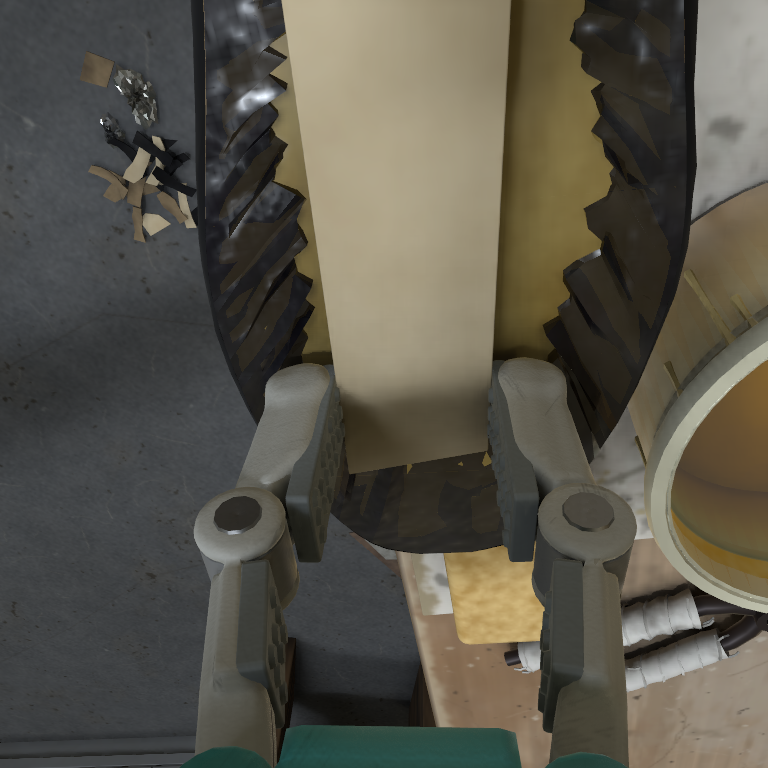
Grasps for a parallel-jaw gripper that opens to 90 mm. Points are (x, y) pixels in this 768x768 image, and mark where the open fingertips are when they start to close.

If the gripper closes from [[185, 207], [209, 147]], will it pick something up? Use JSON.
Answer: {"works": false, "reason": "misses"}

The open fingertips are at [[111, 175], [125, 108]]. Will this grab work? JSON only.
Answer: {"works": false, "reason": "slips"}

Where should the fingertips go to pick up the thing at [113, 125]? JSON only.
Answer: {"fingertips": [[154, 198], [166, 119]]}

